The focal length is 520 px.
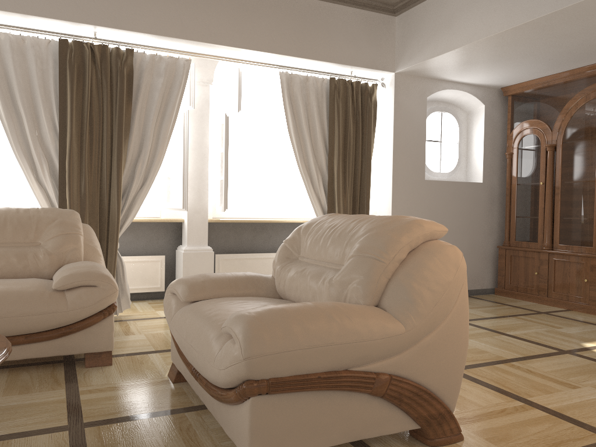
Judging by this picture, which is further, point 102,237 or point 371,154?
point 371,154

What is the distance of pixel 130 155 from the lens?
14.0 ft

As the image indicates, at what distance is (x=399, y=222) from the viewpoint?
7.24 feet

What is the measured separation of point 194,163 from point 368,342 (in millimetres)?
3405

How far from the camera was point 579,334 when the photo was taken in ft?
12.9

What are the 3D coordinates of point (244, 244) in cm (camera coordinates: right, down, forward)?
(-57, 22, 550)

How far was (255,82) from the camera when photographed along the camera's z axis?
561cm

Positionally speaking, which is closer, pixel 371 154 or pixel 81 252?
pixel 81 252

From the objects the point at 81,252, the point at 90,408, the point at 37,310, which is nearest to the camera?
the point at 90,408

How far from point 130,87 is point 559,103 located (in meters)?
4.07

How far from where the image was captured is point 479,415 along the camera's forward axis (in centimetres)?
233

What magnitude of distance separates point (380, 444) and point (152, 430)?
926 millimetres

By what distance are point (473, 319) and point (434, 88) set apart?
8.02 ft

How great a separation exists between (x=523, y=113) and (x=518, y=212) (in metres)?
1.05

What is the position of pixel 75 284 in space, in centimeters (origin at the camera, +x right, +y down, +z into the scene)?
(-124, 34, 287)

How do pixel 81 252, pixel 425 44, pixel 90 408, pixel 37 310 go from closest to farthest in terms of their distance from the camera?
pixel 90 408 → pixel 37 310 → pixel 81 252 → pixel 425 44

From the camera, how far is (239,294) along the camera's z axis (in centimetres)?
265

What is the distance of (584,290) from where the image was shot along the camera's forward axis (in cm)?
482

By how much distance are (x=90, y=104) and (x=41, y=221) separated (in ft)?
3.81

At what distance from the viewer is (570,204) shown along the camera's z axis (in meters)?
5.00

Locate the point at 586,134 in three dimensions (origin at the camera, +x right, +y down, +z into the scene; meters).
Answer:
(2.72, -0.83, 4.85)

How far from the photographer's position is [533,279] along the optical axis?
5.34 metres

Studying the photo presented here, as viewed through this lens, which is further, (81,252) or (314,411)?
(81,252)
